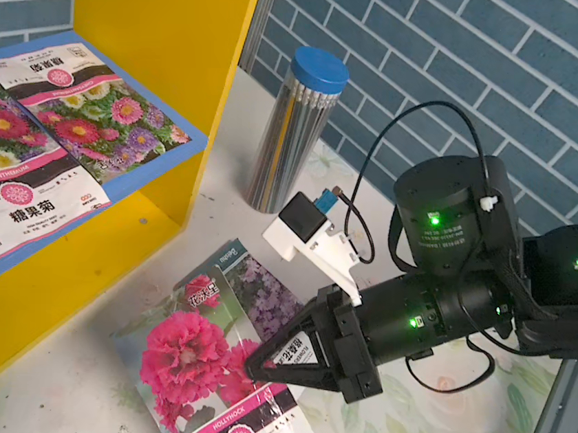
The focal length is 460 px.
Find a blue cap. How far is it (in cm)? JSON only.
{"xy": [324, 75], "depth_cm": 51.6}
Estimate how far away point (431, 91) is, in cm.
71.2
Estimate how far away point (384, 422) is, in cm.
50.1
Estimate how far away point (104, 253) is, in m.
0.503
